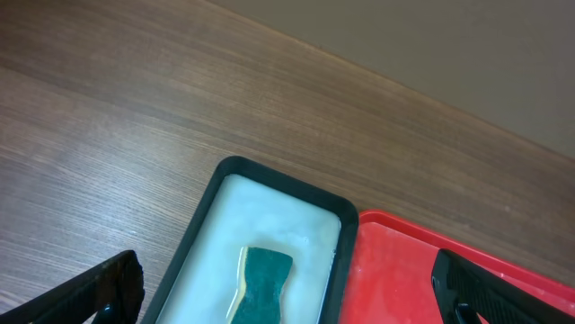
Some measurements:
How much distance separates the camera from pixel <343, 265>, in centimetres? 35.4
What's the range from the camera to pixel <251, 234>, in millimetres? 362
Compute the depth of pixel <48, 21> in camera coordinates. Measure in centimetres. 43.0
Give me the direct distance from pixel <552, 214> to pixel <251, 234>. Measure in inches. 20.3
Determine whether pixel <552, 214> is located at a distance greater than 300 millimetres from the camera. yep
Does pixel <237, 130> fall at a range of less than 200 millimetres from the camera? nope
